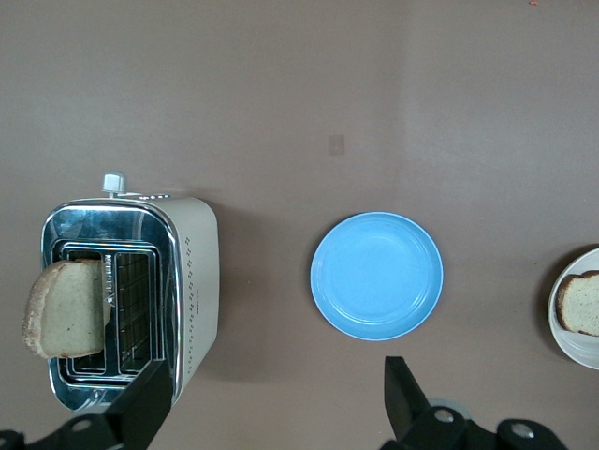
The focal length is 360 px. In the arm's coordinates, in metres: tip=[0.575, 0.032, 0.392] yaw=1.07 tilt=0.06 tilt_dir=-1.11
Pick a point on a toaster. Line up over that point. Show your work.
Toaster: pixel (132, 292)
Going straight down, the gripper lands at: (305, 233)
Error right in the image ≈ -0.191 m
Error up in the image ≈ -0.040 m
Image right, in the arm's axes = (cos(yaw), sin(yaw)) = (cos(1.07), sin(1.07)) = (0.480, 0.877)
Image up, in the arm's axes = (-sin(yaw), cos(yaw)) = (-0.877, 0.480)
Move = error right × image right + error up × image up = -0.191 × (0.480, 0.877) + (-0.040) × (-0.877, 0.480) = (-0.057, -0.187) m
Goal = tip + move = (0.575, 0.032) + (-0.057, -0.187) = (0.518, -0.155) m
Distance to move = √((-0.057)² + (-0.187)²) = 0.195 m
Already lined up (within 0.02 m)? 0.195 ≥ 0.02, so no
